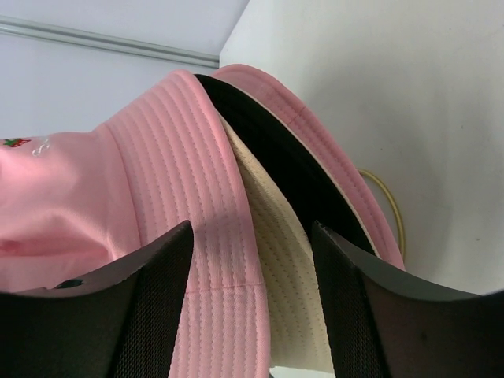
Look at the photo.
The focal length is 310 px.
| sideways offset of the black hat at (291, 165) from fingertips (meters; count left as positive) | -0.02 |
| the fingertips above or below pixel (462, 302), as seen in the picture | above |
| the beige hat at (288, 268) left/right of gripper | right |
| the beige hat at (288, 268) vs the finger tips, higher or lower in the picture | lower |
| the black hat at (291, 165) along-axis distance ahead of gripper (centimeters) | 3 |
